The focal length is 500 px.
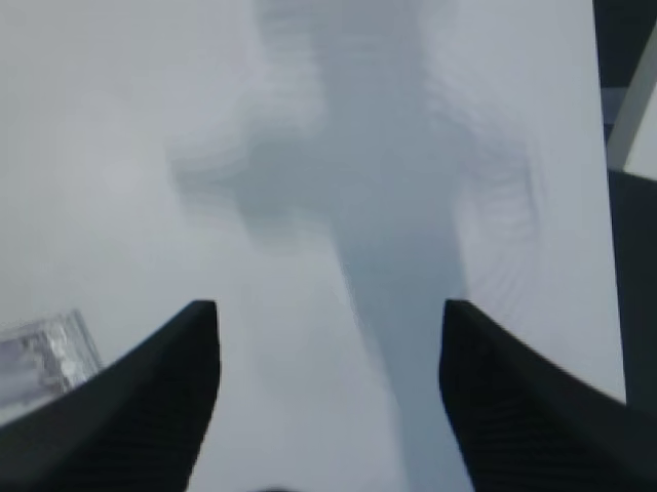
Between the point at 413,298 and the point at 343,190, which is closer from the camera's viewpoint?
the point at 343,190

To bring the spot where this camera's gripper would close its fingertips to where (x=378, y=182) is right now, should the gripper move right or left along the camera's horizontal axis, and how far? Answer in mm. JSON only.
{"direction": "right", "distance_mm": 23}

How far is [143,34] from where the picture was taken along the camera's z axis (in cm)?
20.5

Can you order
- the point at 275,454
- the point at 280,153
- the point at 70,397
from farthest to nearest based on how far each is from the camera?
the point at 275,454 > the point at 280,153 > the point at 70,397

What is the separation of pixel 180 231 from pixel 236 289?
0.039m

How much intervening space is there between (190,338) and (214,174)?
0.454 ft

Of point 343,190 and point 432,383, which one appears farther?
point 432,383

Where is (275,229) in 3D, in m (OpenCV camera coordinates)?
(-0.027, -0.001, 0.238)

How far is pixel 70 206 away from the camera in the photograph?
0.717 feet

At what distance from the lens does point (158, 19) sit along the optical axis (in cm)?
20.5

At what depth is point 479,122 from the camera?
24.3 centimetres

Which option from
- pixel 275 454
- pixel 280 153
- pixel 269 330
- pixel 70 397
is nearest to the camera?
pixel 70 397

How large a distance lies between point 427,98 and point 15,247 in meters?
0.195

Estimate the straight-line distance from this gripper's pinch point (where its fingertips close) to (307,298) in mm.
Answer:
130

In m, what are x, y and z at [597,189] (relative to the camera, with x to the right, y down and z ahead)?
(0.140, -0.022, 0.265)

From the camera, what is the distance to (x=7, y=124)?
0.205 metres

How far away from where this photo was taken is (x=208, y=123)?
21.9 cm

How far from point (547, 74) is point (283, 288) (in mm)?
164

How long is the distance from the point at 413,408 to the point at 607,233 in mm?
143

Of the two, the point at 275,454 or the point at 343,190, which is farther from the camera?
the point at 275,454

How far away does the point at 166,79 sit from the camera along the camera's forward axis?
21.1 cm

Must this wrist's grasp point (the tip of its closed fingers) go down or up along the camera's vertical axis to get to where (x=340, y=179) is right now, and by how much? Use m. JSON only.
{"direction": "up", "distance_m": 0.049}

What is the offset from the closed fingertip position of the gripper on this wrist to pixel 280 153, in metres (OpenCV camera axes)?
(-0.023, -0.060, 0.107)

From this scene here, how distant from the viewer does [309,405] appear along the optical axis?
10.60 inches

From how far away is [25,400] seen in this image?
23.9 centimetres

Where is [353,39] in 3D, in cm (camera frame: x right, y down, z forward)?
(1.0, -8.4, 22.1)

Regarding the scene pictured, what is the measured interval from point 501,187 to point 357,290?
0.090 metres
